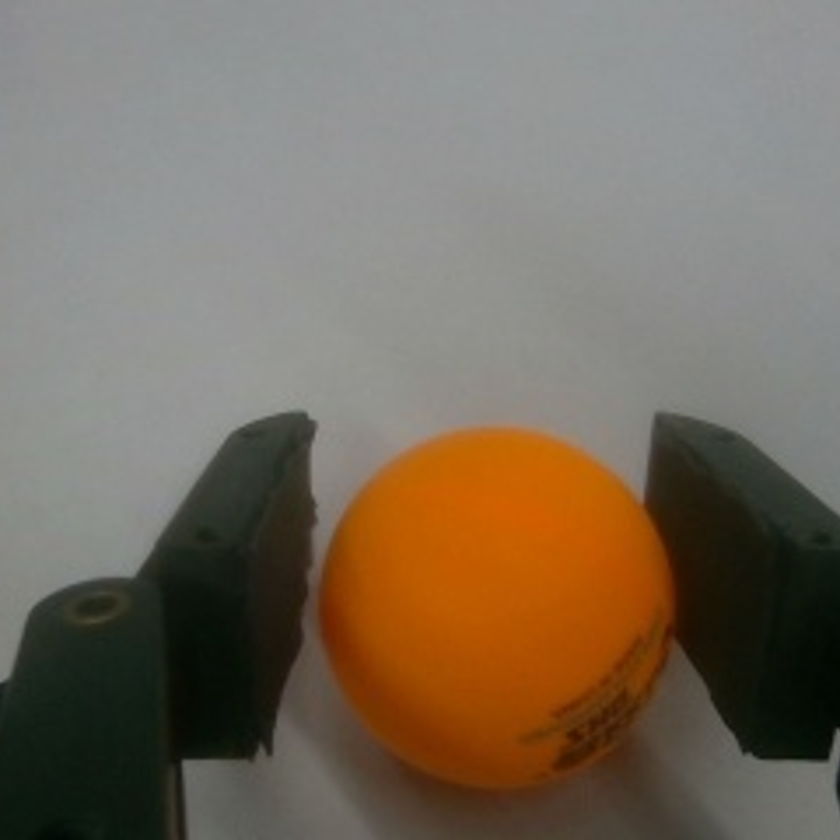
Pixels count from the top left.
[INFO] object width the orange ball seen at (495, 607): 3 cm
